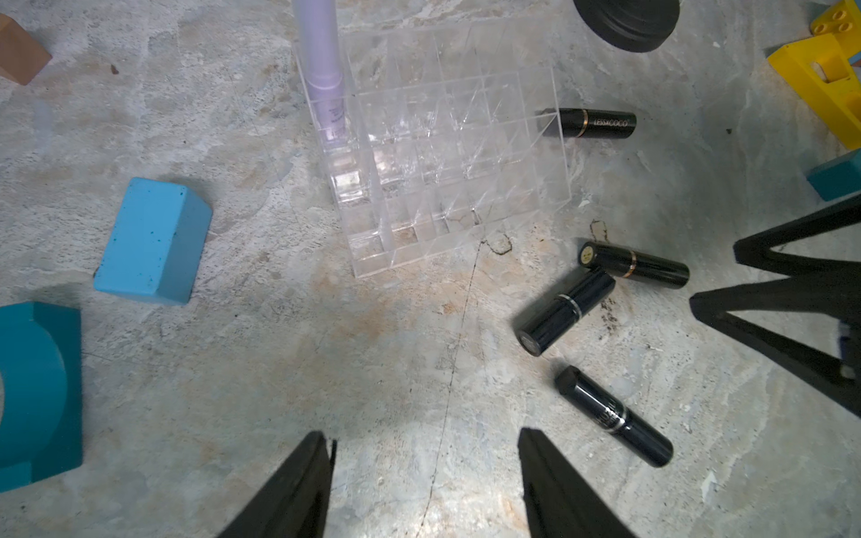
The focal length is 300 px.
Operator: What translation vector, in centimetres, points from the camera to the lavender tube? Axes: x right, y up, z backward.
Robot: [-4.6, 8.6, -13.7]
